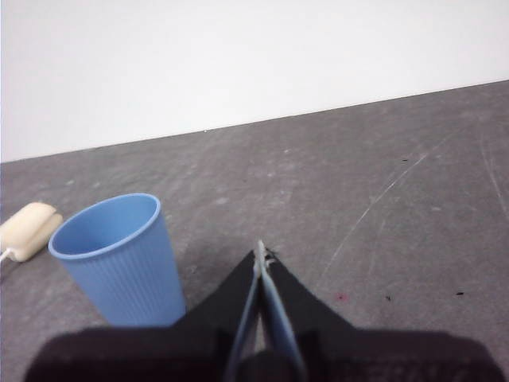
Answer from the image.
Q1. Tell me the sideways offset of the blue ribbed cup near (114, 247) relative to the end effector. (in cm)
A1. left 9.6cm

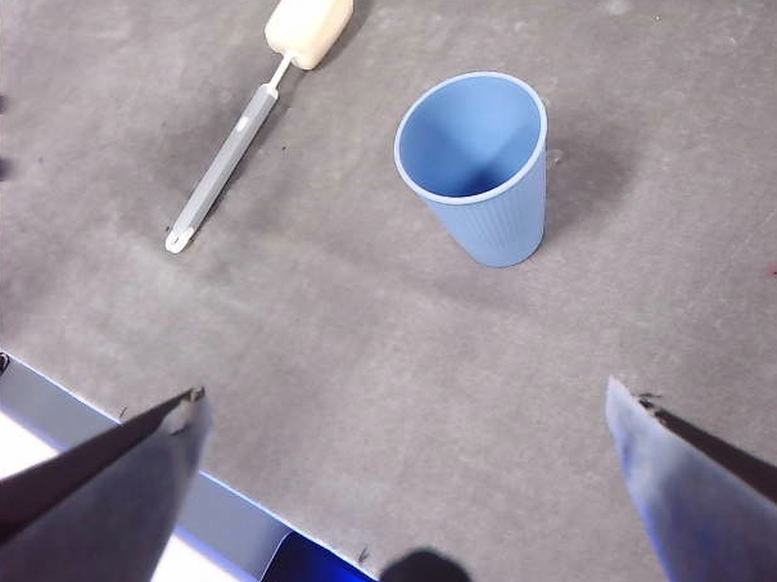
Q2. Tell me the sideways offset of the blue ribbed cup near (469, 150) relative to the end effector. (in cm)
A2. right 3.5cm

